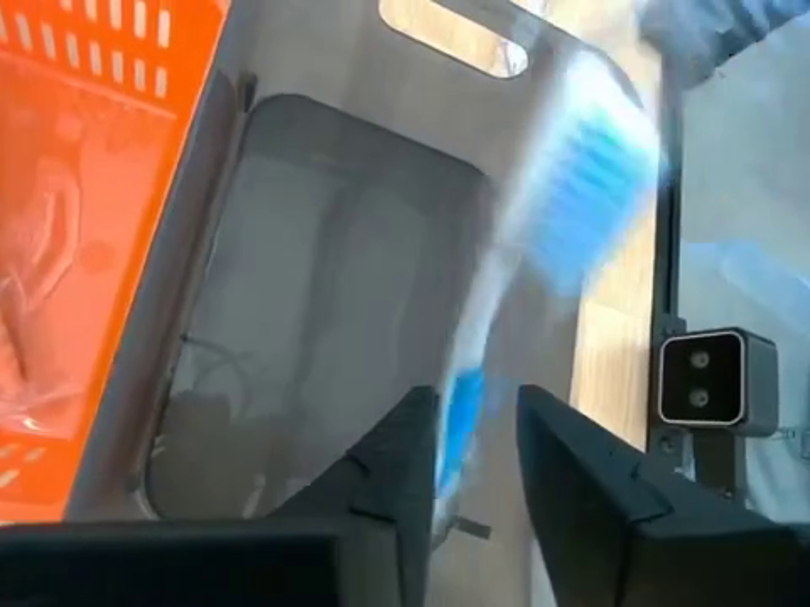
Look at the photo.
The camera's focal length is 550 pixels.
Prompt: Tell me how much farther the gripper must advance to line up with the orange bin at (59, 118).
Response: approximately 102mm

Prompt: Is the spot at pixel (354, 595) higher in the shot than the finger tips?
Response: no

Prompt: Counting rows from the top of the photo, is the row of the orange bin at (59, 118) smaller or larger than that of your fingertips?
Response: smaller

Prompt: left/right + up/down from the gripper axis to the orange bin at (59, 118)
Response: 137mm to the left, 53mm up

